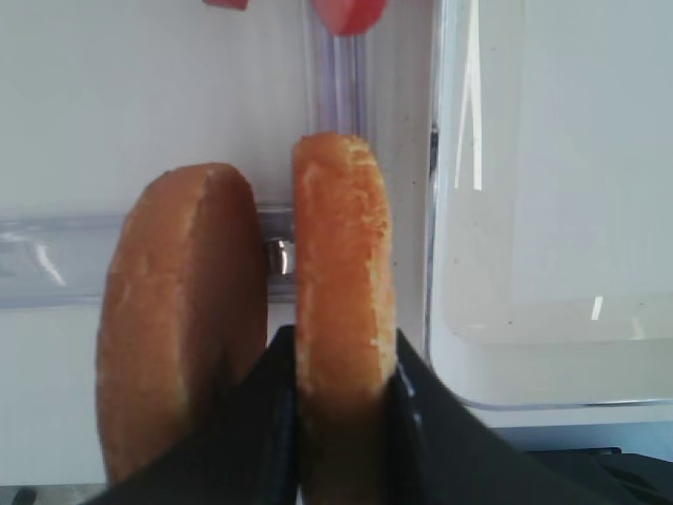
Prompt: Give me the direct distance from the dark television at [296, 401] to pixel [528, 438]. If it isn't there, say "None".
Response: None

